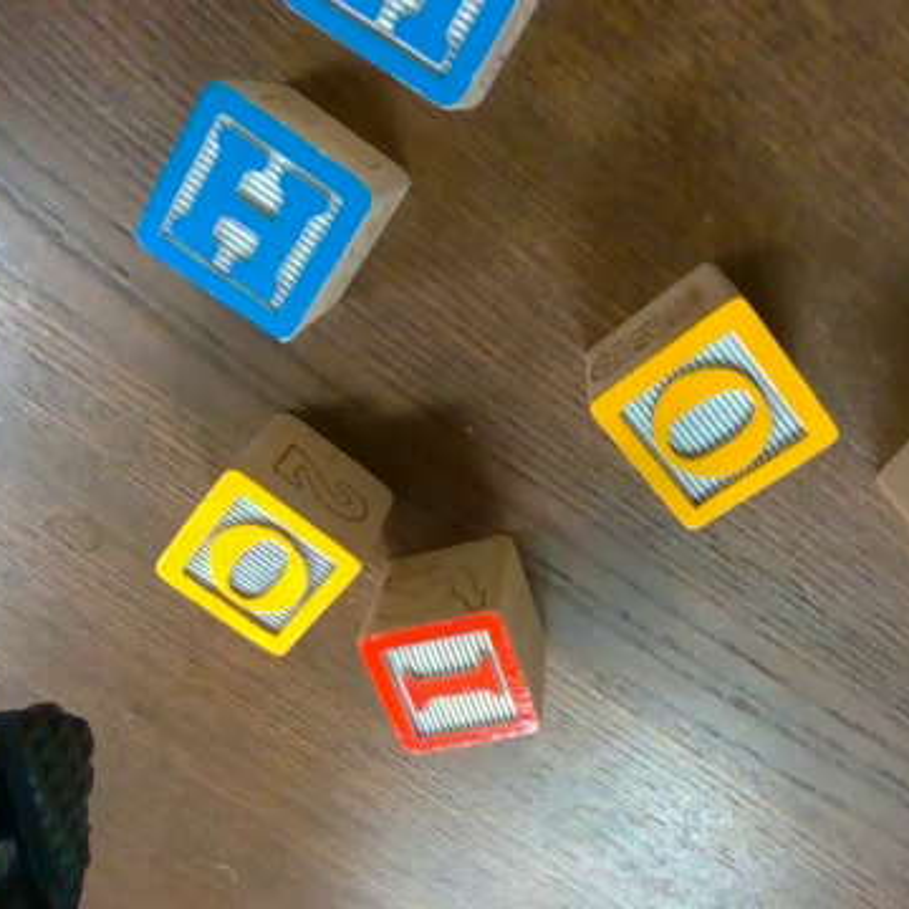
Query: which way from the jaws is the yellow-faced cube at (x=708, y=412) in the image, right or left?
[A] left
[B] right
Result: [B]
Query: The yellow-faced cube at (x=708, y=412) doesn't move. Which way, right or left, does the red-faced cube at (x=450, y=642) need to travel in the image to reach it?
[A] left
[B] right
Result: [B]
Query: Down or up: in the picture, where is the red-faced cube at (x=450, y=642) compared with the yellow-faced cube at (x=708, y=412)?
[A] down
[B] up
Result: [A]
